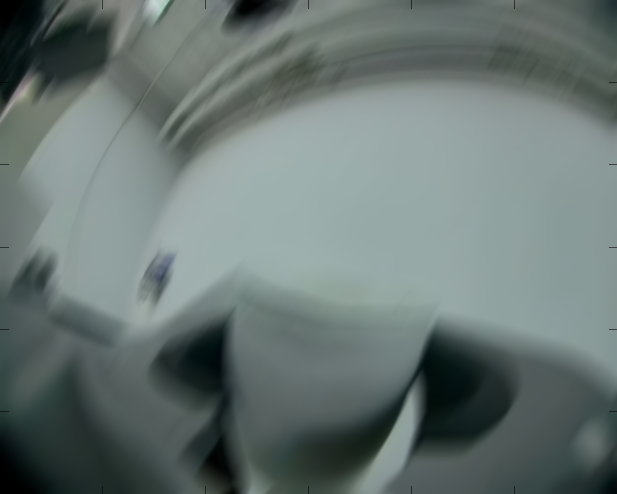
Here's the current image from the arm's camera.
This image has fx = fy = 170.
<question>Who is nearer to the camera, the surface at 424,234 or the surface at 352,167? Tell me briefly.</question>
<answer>The surface at 424,234 is nearer.</answer>
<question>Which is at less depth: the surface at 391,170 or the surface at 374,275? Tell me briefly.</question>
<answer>The surface at 374,275 is closer to the camera.</answer>
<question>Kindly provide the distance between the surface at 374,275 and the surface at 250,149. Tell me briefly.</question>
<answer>Close to 1114 millimeters.</answer>
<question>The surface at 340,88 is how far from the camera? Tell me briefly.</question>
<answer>About 913 millimeters from the camera.</answer>
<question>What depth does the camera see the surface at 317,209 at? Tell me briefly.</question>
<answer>The depth is 517 millimeters.</answer>
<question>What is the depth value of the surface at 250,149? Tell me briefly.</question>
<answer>Roughly 1008 millimeters.</answer>
